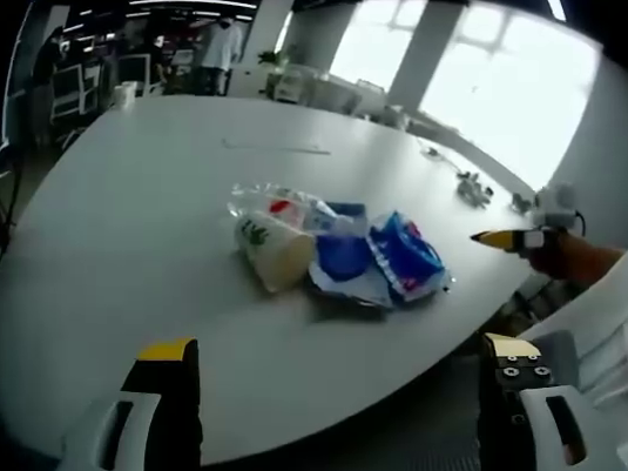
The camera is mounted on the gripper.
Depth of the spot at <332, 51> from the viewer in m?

3.66

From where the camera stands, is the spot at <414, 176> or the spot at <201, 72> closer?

spot at <414, 176>

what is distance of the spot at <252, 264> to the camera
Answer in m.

0.28

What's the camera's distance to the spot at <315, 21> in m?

3.90

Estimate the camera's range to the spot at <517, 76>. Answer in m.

1.46

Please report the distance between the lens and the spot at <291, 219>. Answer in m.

0.32

